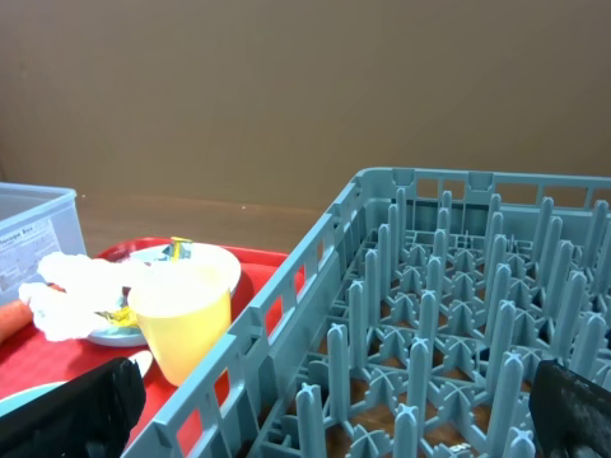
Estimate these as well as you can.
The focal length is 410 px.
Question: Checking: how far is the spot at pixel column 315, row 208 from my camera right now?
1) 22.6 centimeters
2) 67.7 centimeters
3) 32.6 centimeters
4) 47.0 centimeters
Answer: 2)

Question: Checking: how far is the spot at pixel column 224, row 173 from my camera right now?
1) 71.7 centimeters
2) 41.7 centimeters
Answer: 1)

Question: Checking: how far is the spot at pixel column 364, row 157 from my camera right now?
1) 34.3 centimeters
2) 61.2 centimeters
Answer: 2)

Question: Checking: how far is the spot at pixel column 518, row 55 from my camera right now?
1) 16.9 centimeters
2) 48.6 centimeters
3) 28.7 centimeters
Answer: 2)

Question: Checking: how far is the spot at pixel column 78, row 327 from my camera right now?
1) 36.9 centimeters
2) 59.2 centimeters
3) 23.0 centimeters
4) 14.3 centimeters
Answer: 1)

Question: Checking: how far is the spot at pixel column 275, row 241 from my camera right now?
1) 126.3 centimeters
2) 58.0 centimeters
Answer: 2)

